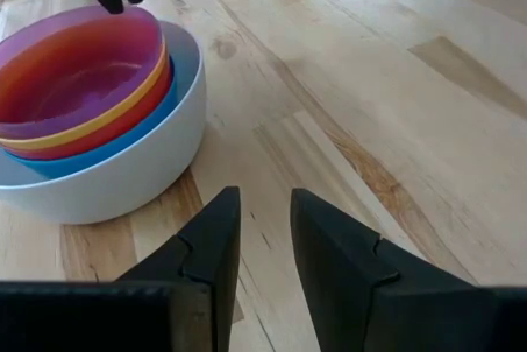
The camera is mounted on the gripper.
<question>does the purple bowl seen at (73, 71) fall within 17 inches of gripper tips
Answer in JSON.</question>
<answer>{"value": true}</answer>
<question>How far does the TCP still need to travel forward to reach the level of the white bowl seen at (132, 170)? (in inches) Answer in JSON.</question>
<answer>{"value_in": 3}</answer>
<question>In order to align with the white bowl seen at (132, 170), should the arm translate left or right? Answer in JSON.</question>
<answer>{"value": "left"}</answer>
